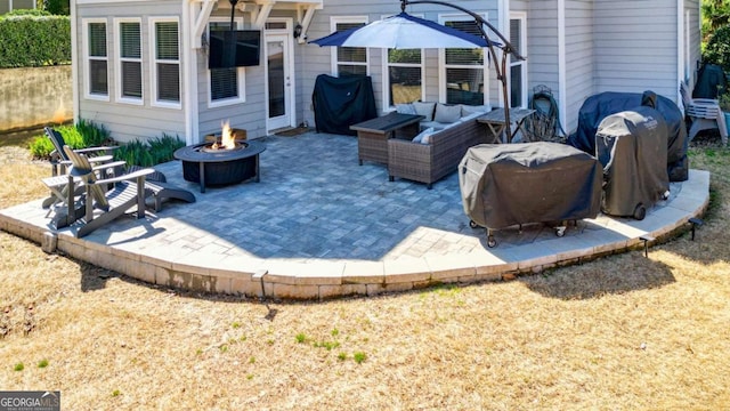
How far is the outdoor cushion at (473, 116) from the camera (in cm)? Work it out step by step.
Endpoints: (458, 121), (487, 111)
Actual size: about 49.1 cm
Apparent size = sqrt((487 - 458)^2 + (121 - 111)^2) = 31 px
Focal length: about 560 px
Distance from the camera = focal length * actual size / apparent size = 560 * 49.1 / 31 = 887.0 cm
